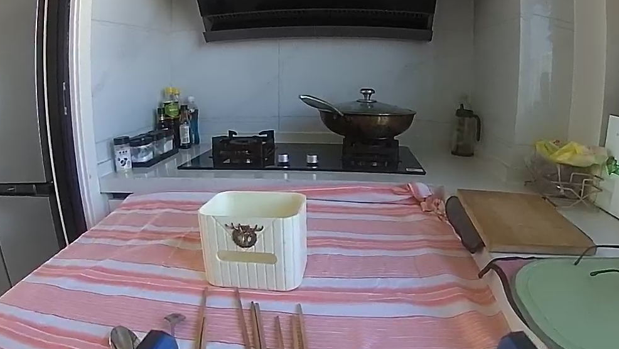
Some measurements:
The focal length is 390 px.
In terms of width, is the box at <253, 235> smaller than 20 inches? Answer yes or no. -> yes
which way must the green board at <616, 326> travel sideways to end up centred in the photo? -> left
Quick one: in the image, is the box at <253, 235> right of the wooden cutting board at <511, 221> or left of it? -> left
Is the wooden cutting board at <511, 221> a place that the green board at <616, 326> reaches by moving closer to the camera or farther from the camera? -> farther
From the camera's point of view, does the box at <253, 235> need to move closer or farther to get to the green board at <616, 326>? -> closer
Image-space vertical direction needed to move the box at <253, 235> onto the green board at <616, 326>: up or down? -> down
